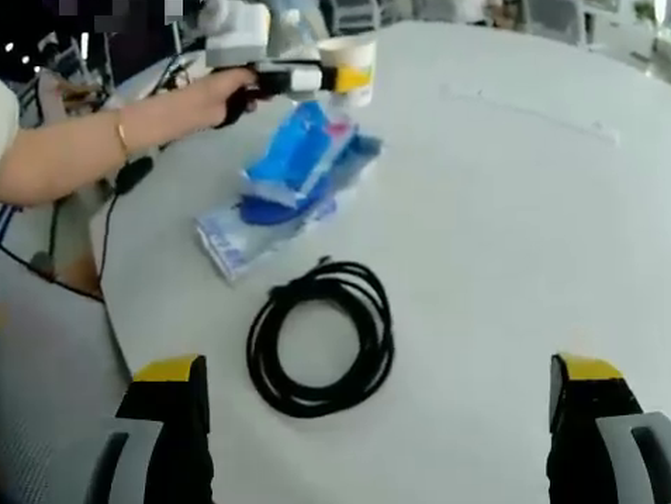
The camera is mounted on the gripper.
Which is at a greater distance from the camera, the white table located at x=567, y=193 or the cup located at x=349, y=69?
the cup

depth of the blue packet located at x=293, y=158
approximately 12.0 inches

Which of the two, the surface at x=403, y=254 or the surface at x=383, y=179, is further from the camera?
the surface at x=383, y=179

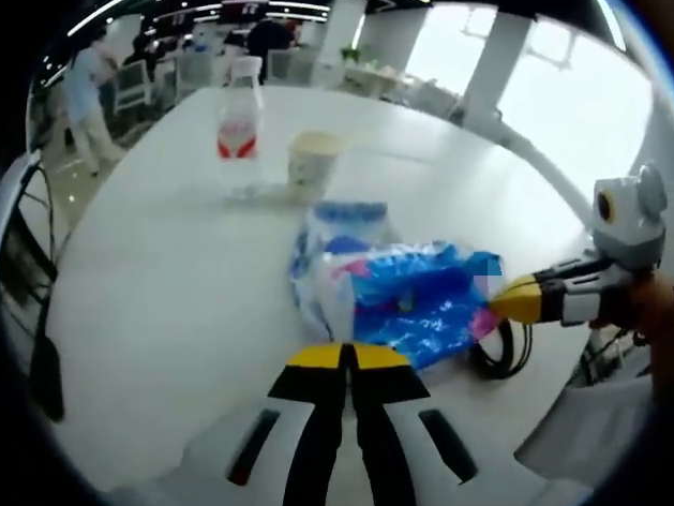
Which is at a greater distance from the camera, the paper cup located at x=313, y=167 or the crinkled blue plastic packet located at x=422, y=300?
the paper cup

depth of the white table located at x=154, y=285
approximately 6.8 inches

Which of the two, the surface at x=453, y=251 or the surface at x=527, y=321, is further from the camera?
the surface at x=453, y=251

